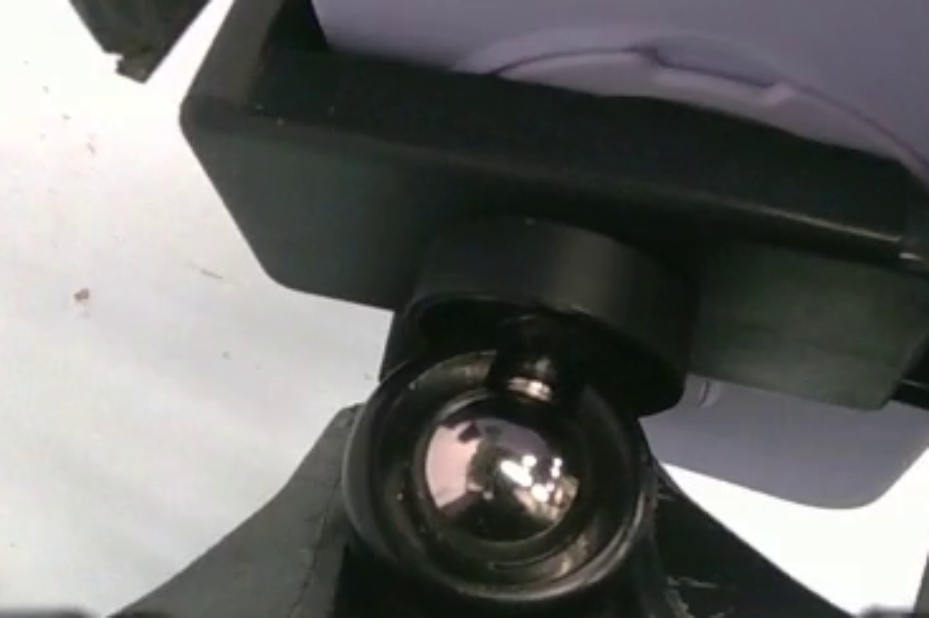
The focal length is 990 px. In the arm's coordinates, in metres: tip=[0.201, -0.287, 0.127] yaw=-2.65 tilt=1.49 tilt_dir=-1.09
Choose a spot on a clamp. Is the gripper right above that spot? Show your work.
Clamp: at (548, 193)
Going straight down, the gripper lands at: (492, 404)
Gap right in the picture ≈ -0.002 m
Gap up in the picture ≈ -0.012 m, after correcting for the viewing angle (in raw pixels, the point is above the landing spot)
Picture right, in the arm's axes = (cos(yaw), sin(yaw)) = (cos(-2.65), sin(-2.65)) = (-0.882, -0.472)
Picture up, in the arm's axes = (-sin(yaw), cos(yaw)) = (0.472, -0.882)
Move = gap right · picture right + gap up · picture up = -0.002 · (-0.882, -0.472) + (-0.012) · (0.472, -0.882) = (-0.004, 0.012) m
Target = tip + move = (0.201, -0.287) + (-0.004, 0.012) = (0.197, -0.275) m
Distance to move = √((-0.004)² + 0.012²) = 0.013 m
Lined up (within 0.02 m)? 0.013 < 0.02, so yes
